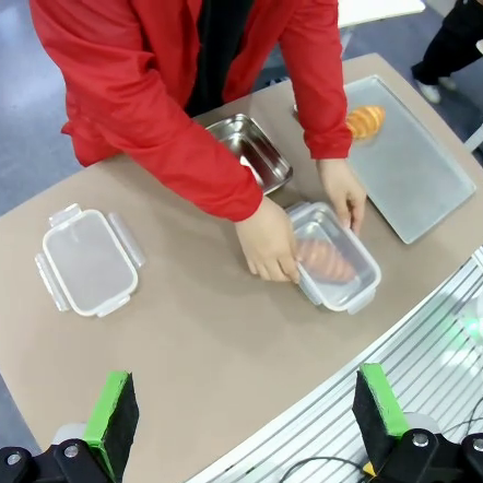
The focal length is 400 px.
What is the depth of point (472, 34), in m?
1.563
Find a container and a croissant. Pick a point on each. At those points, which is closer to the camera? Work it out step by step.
Container: at (237, 131), depth ≈ 80.9 cm
Croissant: at (322, 261), depth ≈ 71.7 cm
Comparison: 71.7 < 80.9
Closer to the camera: croissant
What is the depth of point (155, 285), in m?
0.688
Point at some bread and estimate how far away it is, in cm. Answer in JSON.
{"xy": [366, 119], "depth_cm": 83.7}
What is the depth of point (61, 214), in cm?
69.9
